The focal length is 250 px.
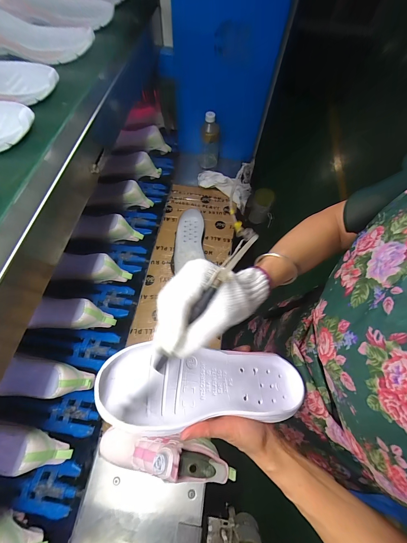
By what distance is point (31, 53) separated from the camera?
440mm

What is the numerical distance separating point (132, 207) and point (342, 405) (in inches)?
29.49

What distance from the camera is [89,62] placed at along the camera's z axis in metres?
0.473

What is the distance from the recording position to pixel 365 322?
214mm

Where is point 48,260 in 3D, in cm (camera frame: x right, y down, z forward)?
(-40.6, -2.8, 64.4)

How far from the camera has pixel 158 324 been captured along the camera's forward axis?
0.849 ft

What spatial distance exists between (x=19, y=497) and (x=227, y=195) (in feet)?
2.973

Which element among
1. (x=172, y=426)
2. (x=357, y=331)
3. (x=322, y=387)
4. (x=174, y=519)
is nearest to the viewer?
(x=357, y=331)

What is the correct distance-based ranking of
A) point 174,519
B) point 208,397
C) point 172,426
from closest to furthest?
point 172,426
point 208,397
point 174,519

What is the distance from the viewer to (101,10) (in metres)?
0.443

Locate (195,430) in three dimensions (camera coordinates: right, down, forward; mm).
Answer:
(-9, 171, 263)

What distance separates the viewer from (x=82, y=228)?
71.3 centimetres

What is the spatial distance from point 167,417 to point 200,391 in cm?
4.9

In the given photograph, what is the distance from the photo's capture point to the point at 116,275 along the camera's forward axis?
675mm

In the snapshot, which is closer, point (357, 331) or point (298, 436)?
point (357, 331)

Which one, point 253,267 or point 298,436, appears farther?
point 298,436

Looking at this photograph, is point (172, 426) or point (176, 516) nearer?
point (172, 426)

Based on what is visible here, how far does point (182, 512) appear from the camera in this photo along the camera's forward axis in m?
0.486

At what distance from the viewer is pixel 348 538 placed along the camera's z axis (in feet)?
0.819

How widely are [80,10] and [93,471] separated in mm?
894

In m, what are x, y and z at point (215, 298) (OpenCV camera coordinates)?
(0.013, 0.029, 0.258)

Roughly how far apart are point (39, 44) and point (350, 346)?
0.741 meters

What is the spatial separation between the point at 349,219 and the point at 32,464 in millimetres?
673
